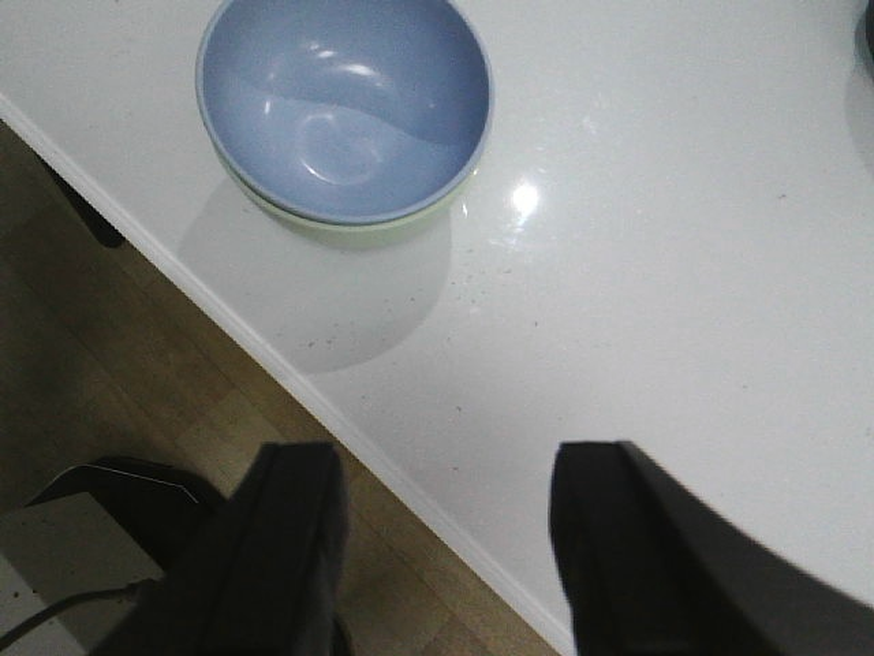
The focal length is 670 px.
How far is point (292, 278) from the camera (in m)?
0.352
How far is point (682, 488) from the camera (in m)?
0.091
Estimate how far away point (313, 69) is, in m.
0.358
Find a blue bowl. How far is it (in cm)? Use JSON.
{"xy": [347, 108], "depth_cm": 37.1}
